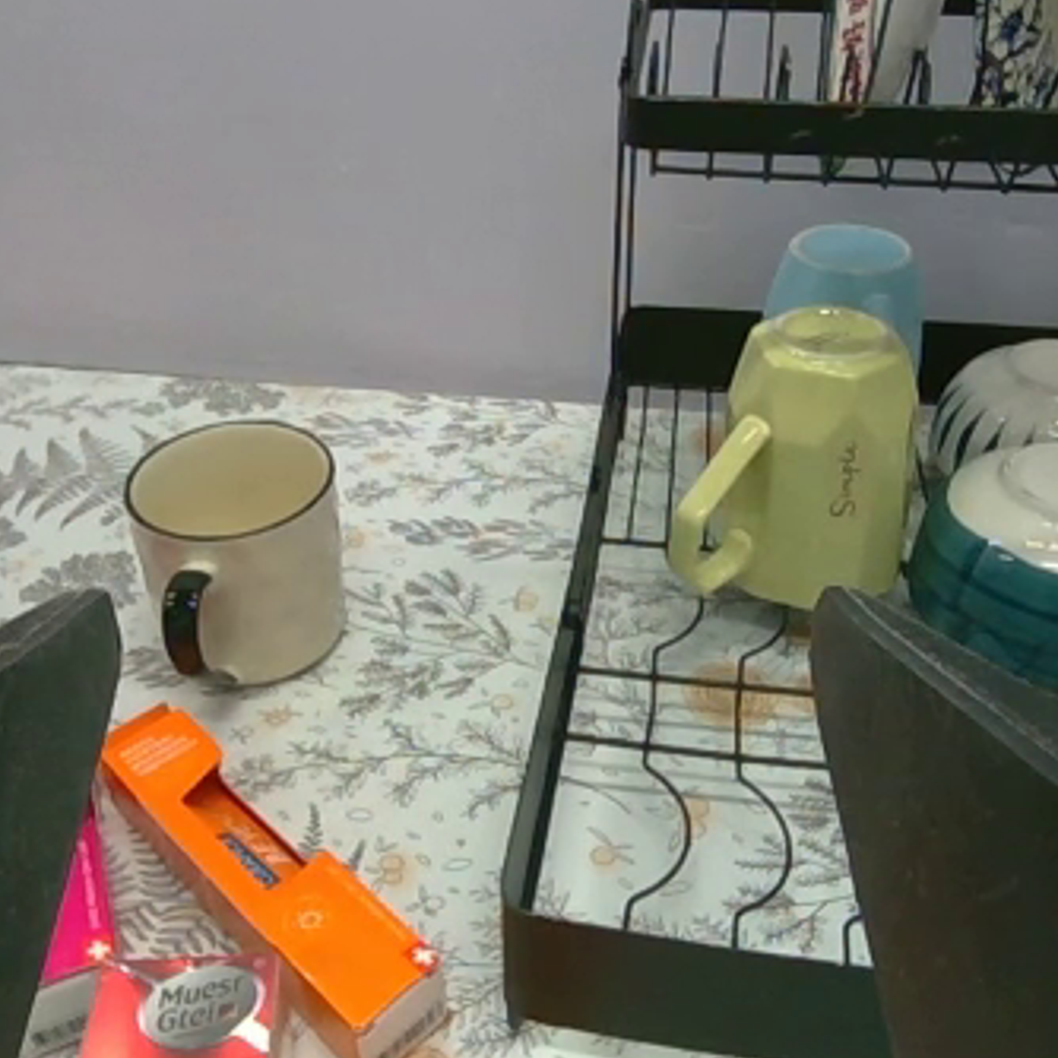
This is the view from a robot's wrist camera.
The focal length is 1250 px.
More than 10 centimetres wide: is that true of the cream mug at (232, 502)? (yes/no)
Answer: No
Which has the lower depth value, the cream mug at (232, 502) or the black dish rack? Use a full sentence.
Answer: Of the cream mug at (232, 502) and the black dish rack, the shallower in depth is the black dish rack.
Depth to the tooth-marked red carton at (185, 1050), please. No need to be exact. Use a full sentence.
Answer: In this image, the depth of the tooth-marked red carton at (185, 1050) is roughly 36 centimetres.
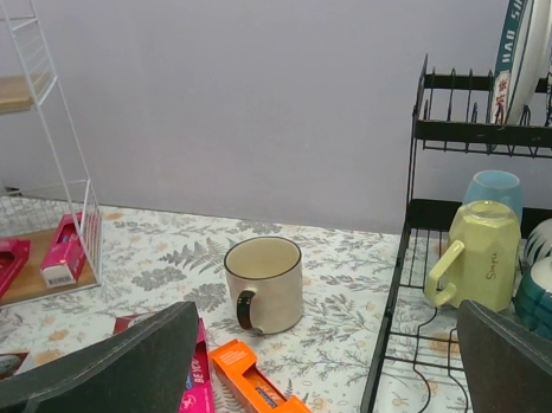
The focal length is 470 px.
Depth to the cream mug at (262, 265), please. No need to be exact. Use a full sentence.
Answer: In this image, the depth of the cream mug at (262, 265) is roughly 56 centimetres.
